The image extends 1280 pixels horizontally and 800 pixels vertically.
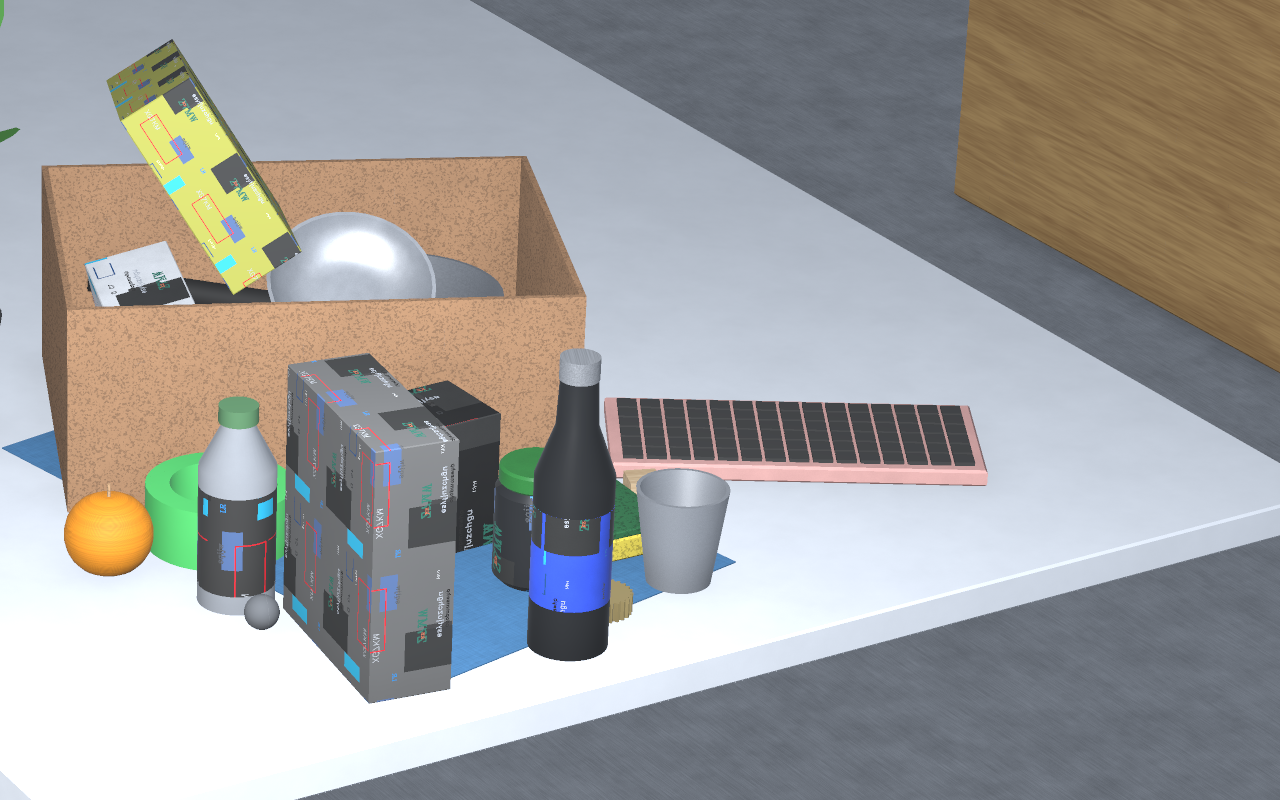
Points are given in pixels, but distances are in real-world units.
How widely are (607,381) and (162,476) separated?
18.69 inches

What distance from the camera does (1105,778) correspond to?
4.755 metres

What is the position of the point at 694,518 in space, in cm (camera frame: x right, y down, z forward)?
(4.1, 8.9, 357.9)

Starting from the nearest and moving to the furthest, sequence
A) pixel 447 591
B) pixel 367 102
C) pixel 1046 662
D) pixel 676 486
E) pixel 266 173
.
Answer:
pixel 447 591 → pixel 676 486 → pixel 266 173 → pixel 367 102 → pixel 1046 662

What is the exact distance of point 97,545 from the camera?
11.684 feet

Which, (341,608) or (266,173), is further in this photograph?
(266,173)

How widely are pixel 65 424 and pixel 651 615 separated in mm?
485

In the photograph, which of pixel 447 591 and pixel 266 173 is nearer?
pixel 447 591

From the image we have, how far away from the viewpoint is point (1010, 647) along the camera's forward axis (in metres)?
5.008

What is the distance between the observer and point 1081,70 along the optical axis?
5.908 meters

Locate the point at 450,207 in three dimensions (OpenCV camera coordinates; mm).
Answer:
(-157, -160, 3966)

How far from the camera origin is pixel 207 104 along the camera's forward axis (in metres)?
3.684

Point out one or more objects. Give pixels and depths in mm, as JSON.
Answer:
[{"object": "keyboard", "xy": [797, 440], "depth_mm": 3845}]

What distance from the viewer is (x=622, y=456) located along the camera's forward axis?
380.5 centimetres

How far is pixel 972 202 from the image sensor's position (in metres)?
6.151

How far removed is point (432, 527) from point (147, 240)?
636mm

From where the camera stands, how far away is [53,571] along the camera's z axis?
3.600m

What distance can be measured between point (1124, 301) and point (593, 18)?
1.159 metres
